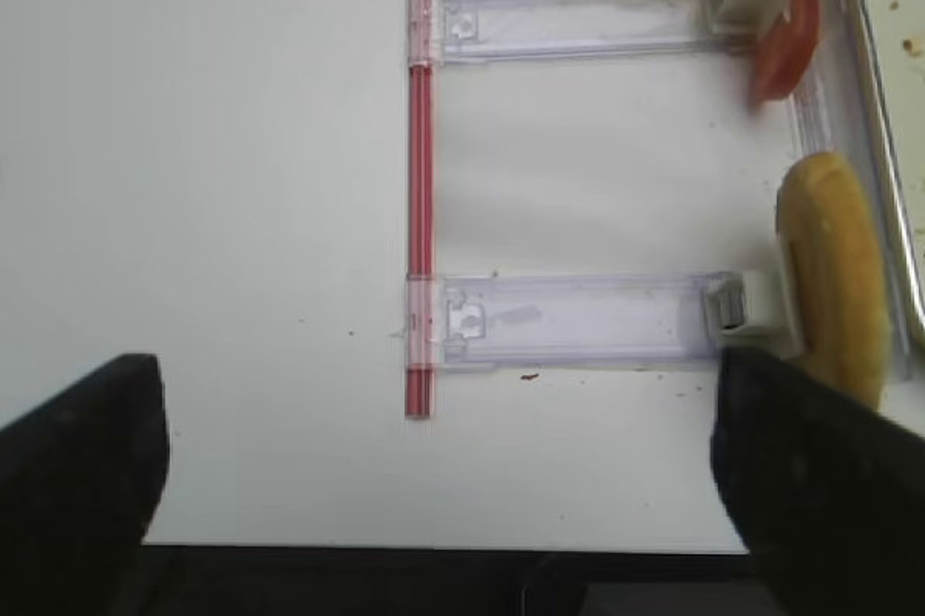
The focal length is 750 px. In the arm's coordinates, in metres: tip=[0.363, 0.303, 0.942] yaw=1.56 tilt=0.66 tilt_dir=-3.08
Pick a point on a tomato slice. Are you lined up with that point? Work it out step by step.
Tomato slice: at (788, 2)
Going straight down, the gripper lands at: (461, 429)
Gap right in the image: about 0.128 m
Gap up in the image: about 0.156 m
Image right, in the arm's axes = (cos(yaw), sin(yaw)) = (cos(1.56), sin(1.56)) = (0.011, 1.000)
Image up, in the arm's axes = (-sin(yaw), cos(yaw)) = (-1.000, 0.011)
Move = gap right * image right + gap up * image up = 0.128 * (0.011, 1.000) + 0.156 * (-1.000, 0.011) = (-0.155, 0.130) m
New position = tip + move = (0.363, 0.303) + (-0.155, 0.130) = (0.208, 0.433) m
Length of the move = sqrt((-0.155)^2 + 0.130^2) = 0.202 m
Lined up (within 0.02 m)? 0.202 >= 0.02, so no
